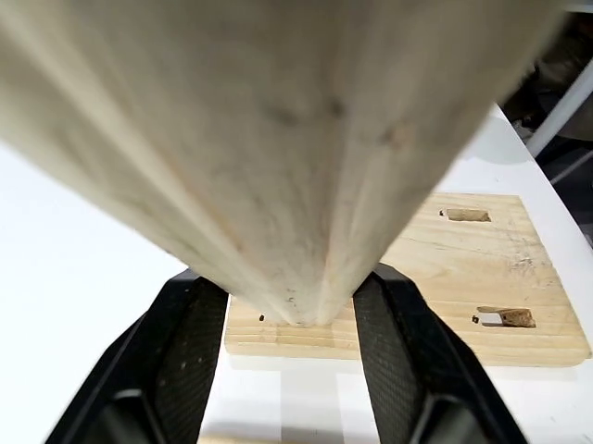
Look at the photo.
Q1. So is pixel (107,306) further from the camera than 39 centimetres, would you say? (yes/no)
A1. No

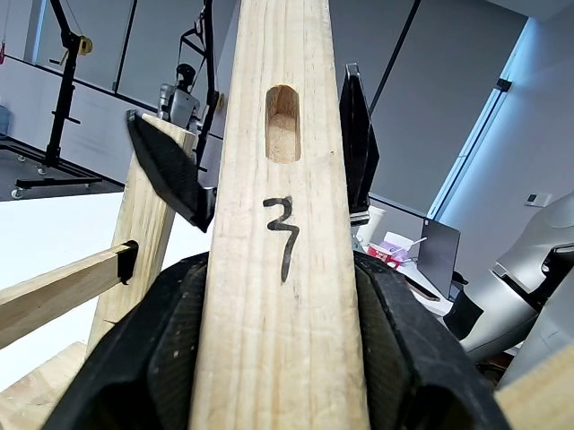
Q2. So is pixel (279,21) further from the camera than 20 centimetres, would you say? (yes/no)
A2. No

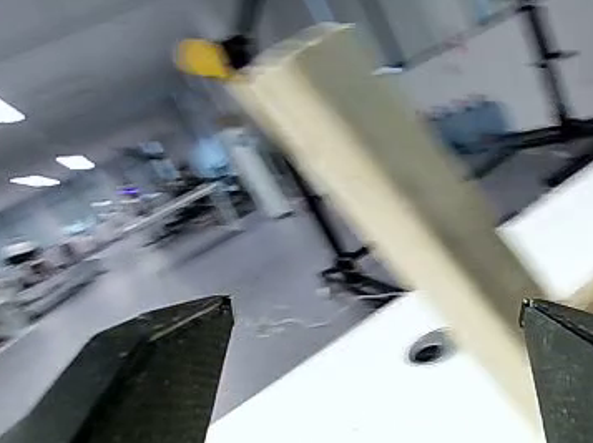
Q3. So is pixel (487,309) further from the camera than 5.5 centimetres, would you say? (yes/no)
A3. Yes

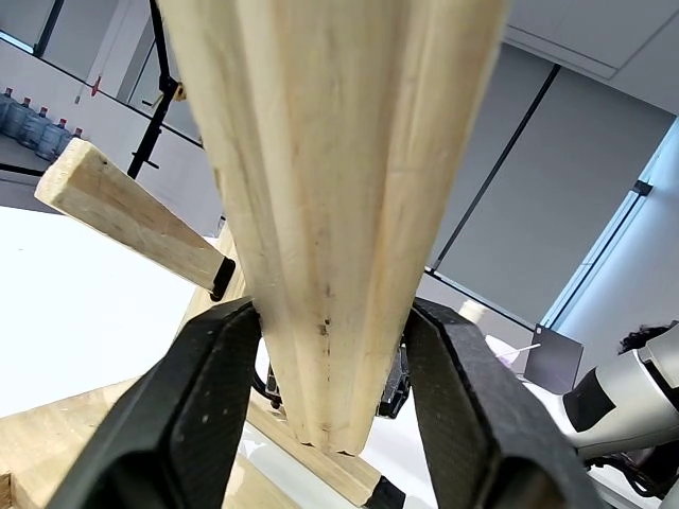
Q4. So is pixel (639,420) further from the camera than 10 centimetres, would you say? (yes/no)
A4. Yes

